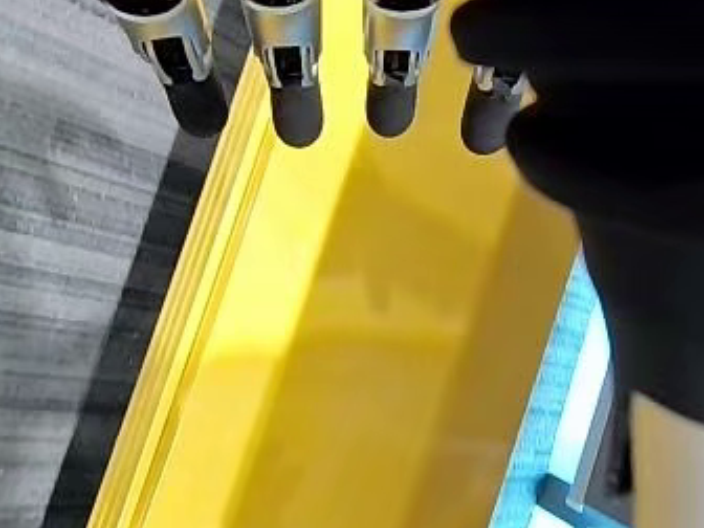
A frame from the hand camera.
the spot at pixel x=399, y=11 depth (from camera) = 15.2 centimeters
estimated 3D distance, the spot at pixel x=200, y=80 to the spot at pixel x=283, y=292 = 31.2 centimeters
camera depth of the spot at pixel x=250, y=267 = 43.8 centimeters
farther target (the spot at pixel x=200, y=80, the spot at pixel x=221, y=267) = the spot at pixel x=221, y=267
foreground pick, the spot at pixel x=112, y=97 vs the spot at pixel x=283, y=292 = the spot at pixel x=283, y=292
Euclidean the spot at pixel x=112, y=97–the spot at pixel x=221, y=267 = 25.3 centimeters
